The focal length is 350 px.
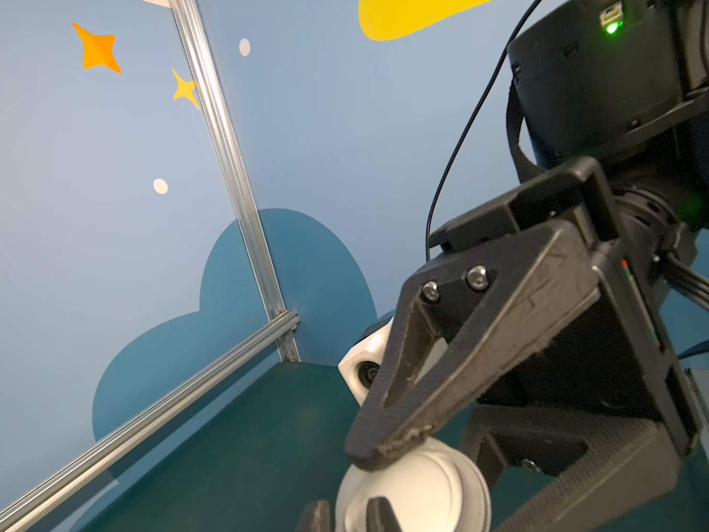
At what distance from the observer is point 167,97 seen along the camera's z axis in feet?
1.975

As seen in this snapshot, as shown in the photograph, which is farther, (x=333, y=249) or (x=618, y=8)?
(x=333, y=249)

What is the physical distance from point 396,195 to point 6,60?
1.686 ft

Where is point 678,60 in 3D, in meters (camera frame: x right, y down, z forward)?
(0.115, -0.067, 0.135)

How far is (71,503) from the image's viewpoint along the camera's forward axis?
1.487 feet

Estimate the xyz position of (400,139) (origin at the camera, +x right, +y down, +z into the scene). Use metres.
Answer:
(0.067, -0.170, 0.542)

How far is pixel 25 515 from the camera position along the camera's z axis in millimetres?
386

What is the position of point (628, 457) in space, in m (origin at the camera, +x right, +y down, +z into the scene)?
(0.079, 0.052, 0.098)

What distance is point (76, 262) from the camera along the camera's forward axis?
19.10 inches

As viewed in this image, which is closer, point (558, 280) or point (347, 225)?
point (558, 280)

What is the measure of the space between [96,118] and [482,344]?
2.038ft

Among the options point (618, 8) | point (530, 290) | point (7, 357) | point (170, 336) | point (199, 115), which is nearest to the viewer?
point (530, 290)

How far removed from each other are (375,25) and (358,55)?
4.0 centimetres

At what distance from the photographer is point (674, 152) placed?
15.6 cm

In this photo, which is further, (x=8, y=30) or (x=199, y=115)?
(x=199, y=115)

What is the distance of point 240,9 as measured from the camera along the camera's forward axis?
1.972 feet

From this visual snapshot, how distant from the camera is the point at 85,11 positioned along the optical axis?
1.689 ft

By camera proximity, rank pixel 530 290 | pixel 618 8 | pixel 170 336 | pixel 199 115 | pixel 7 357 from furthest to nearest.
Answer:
pixel 199 115 → pixel 170 336 → pixel 7 357 → pixel 618 8 → pixel 530 290

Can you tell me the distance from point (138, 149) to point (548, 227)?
2.041ft

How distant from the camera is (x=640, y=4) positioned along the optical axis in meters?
0.134

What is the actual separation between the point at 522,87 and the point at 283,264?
60.8 centimetres

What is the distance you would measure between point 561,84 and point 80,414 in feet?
2.069

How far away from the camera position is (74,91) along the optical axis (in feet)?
1.629
